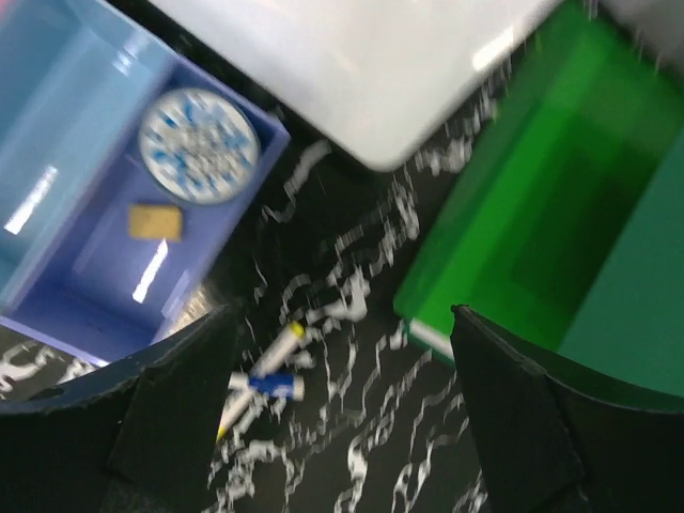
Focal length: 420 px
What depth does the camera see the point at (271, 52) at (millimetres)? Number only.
266
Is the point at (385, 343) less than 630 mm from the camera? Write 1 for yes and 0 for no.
1
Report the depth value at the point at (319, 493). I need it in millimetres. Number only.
342
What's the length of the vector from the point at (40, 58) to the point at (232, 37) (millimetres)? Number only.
120
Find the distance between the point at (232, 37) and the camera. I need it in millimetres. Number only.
265
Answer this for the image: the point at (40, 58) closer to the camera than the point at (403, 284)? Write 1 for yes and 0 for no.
1
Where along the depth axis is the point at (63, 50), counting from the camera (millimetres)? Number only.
268
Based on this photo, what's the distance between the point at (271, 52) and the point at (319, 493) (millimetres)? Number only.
334
